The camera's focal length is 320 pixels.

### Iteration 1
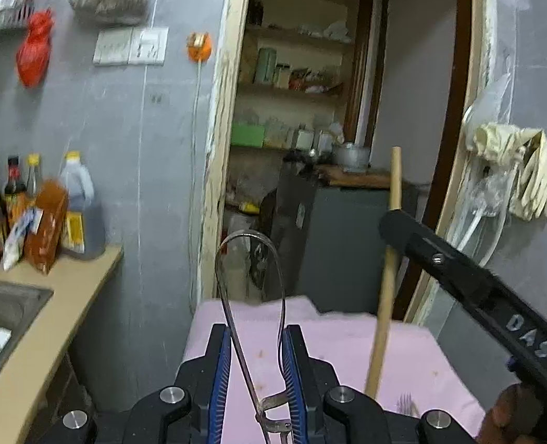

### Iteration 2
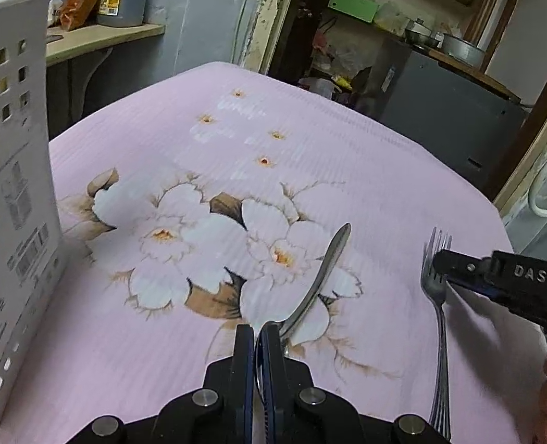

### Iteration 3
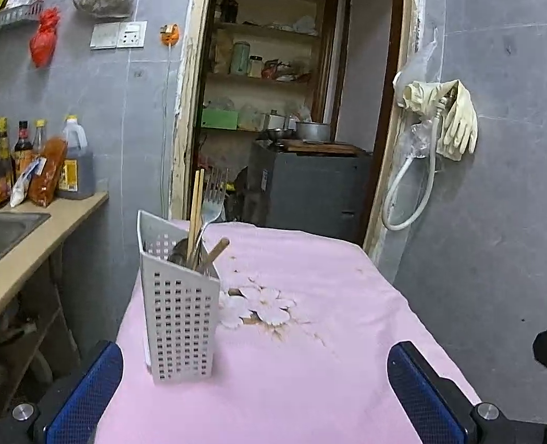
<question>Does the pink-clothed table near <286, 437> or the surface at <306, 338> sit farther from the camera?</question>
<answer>Looks like the surface at <306, 338>.</answer>
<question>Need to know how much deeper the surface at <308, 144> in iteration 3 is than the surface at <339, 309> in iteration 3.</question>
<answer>Roughly 93.3 centimetres farther from the camera.</answer>
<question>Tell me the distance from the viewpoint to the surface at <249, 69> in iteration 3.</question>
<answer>Its depth is about 205.7 centimetres.</answer>
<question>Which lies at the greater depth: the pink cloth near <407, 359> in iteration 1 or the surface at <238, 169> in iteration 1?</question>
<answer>The more distant is the surface at <238, 169> in iteration 1.</answer>
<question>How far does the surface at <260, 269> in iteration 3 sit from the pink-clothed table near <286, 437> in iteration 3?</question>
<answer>It comes to 35.3 centimetres.</answer>
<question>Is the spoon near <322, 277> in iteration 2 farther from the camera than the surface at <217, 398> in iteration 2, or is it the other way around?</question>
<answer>The spoon near <322, 277> in iteration 2 sits farther back.</answer>
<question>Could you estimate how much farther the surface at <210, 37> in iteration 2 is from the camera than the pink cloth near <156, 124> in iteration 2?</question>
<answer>36.9 centimetres farther.</answer>
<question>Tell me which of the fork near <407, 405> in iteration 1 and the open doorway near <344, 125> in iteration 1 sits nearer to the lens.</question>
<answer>The fork, by the look of it.</answer>
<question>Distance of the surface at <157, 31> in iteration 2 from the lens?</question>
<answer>Roughly 60.7 centimetres.</answer>
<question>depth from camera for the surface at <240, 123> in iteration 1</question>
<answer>186.0 centimetres.</answer>
